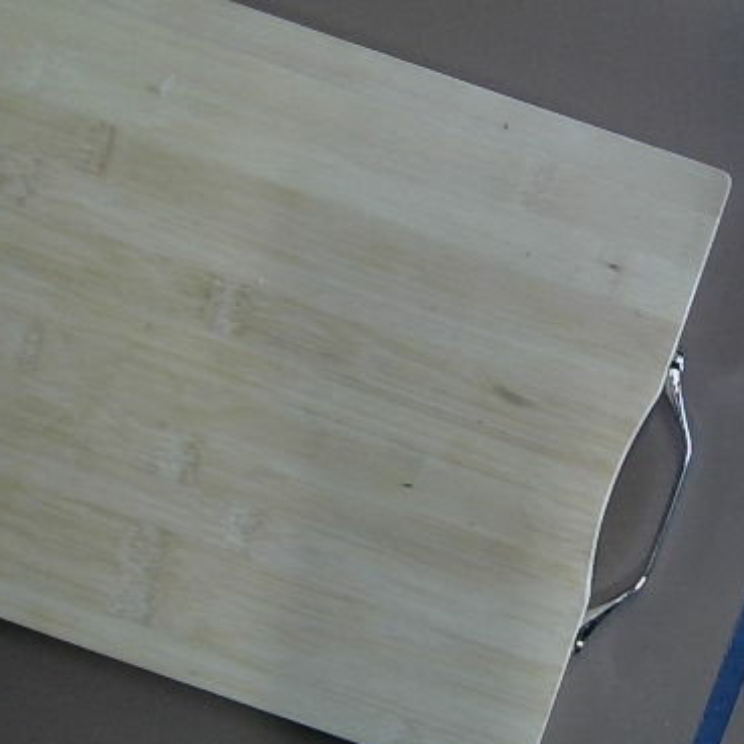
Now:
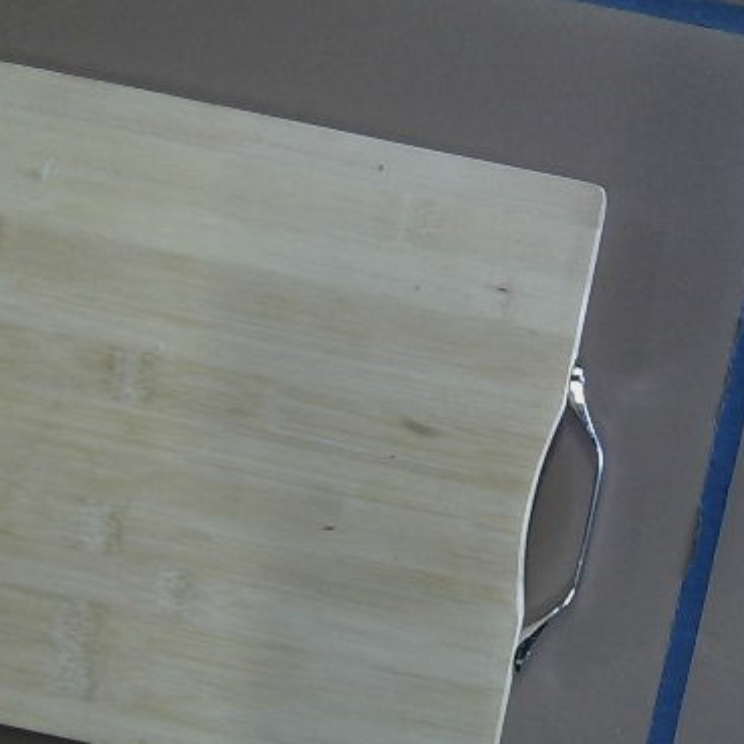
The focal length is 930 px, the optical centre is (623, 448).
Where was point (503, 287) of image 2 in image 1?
[614, 263]
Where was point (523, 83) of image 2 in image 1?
[659, 57]
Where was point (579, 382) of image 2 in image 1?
[678, 370]
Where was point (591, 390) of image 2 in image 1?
[687, 379]
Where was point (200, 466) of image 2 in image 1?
[286, 406]
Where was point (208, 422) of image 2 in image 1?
[299, 363]
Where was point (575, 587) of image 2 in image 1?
[646, 575]
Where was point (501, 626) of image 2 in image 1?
[566, 605]
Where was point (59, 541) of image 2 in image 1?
[135, 463]
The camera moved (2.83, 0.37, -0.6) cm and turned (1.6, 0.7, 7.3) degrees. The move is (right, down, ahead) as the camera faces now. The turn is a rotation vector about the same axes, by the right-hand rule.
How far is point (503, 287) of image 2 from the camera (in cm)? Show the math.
Match in image 1: (614, 263)
Lens distortion: small
Corrected for the turn = (614, 263) rotated by (-1.6, -0.7, -7.3) degrees = (581, 293)
Shift in x = 581 - 503 = 78 px
Pixels from centre = 581 - 623 = -42 px
Depth = (focal length × move right - pixels from centre × move ahead) / shift = (930 × 2.83 - (-42) × (-0.6)) / 78 = (2631.9 - 25.2) / 78 = 2606.7 / 78 = 33.4 cm
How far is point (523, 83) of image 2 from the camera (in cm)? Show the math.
Match in image 1: (659, 57)
Lens distortion: small
Corrected for the turn = (659, 57) rotated by (-1.6, -0.7, -7.3) degrees = (600, 87)
Shift in x = 600 - 523 = 77 px
Pixels from centre = 600 - 623 = -23 px
Depth = (focal length × move right - pixels from centre × move ahead) / shift = (930 × 2.83 - (-23) × (-0.6)) / 77 = (2631.9 - 13.8) / 77 = 2618.1 / 77 = 34.0 cm
